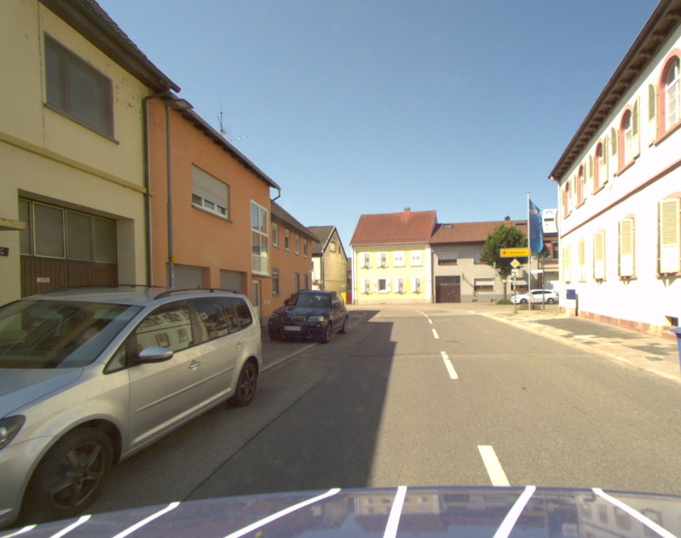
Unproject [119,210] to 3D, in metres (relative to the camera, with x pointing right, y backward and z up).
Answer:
(-4.73, -9.51, 1.25)

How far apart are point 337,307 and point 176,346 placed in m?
8.97

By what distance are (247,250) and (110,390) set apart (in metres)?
13.2

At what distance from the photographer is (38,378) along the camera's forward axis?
11.5 feet

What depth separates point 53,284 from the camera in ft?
27.2

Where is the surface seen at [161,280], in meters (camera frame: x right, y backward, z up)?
(-4.47, -10.79, -0.35)

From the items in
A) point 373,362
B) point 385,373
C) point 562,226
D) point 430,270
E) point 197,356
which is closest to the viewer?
point 197,356

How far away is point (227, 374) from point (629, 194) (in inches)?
515

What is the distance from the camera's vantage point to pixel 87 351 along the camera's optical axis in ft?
15.3

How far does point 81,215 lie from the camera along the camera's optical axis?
8650mm

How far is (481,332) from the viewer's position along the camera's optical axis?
1442 cm

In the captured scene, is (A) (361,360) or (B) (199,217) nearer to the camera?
(A) (361,360)

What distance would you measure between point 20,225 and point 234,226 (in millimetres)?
7658

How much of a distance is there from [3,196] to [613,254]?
1628cm

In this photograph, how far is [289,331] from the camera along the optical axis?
1163 cm

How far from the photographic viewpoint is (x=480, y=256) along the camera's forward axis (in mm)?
41322

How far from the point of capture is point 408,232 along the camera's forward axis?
47.0 metres

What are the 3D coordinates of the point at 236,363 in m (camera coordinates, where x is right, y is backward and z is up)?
(-1.32, -5.30, -1.28)

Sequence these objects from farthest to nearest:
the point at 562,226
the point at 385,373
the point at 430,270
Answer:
1. the point at 430,270
2. the point at 562,226
3. the point at 385,373

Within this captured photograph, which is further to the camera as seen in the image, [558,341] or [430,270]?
[430,270]

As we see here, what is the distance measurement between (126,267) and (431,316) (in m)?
18.8

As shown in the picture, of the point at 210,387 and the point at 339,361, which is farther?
the point at 339,361

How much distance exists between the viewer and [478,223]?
46.0m
